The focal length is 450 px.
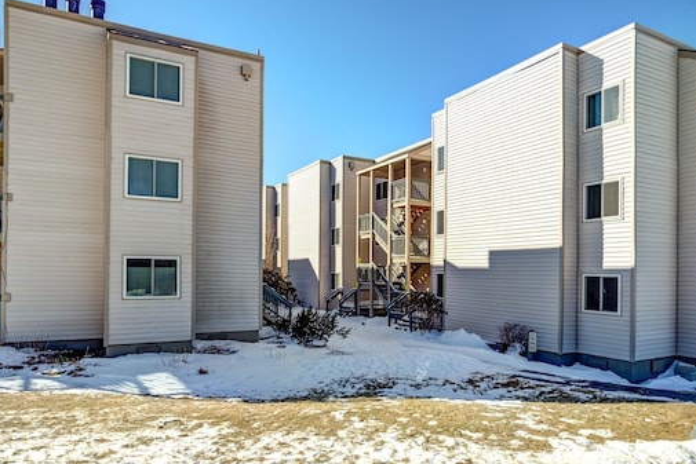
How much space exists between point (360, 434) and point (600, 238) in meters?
11.5

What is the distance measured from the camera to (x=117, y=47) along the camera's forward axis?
1382 centimetres

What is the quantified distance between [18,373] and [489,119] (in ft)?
56.6

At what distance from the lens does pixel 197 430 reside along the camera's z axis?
691 cm

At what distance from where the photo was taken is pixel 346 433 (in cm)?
684

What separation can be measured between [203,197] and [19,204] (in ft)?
16.9

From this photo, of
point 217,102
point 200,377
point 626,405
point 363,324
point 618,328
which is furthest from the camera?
point 363,324

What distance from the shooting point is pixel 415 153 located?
82.2 ft

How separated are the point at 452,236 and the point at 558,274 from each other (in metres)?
5.73

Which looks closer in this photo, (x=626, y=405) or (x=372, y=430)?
(x=372, y=430)

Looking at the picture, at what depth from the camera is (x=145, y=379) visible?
36.1 ft

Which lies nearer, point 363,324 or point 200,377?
point 200,377

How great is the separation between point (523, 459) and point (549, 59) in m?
14.2

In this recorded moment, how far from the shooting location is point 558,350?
14.6m

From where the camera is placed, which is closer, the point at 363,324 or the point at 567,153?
the point at 567,153

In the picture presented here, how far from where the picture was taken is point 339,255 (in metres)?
30.6

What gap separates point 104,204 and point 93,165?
1.35 meters

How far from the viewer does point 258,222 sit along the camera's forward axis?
16862 mm

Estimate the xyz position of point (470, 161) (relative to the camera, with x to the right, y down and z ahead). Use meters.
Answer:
(5.25, -2.99, 19.13)

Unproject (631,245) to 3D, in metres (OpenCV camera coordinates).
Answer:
(8.64, 0.42, 13.40)

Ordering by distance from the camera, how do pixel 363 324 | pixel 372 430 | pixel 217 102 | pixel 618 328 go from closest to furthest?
pixel 372 430, pixel 618 328, pixel 217 102, pixel 363 324

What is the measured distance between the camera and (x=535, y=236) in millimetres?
15892

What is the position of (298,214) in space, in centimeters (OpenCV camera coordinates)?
(-375, -135, 3473)
